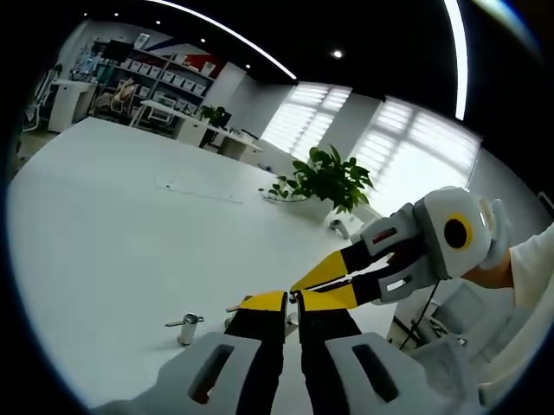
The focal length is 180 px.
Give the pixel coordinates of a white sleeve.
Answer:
(530, 270)

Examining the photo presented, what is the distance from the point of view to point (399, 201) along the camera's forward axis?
210.2cm

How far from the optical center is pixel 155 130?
279.7 centimetres

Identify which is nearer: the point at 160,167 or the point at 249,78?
the point at 160,167

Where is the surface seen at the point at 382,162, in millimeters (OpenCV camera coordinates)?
(1323, -688, 2319)

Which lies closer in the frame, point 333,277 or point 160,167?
point 333,277

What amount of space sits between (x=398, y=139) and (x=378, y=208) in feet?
3.559

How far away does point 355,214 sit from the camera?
244.6 centimetres

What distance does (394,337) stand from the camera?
1471 mm

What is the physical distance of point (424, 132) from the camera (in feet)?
6.267

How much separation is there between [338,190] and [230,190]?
0.469 m

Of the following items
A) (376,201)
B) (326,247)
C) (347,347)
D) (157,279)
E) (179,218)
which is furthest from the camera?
(376,201)

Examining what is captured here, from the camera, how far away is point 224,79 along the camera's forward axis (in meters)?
3.930

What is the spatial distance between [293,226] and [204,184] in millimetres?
341

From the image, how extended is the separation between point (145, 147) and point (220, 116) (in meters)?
3.039

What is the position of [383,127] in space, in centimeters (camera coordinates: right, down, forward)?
(144.4, -129.2, 235.4)

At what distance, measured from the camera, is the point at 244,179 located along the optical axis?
0.847 m

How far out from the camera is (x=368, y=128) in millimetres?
2491
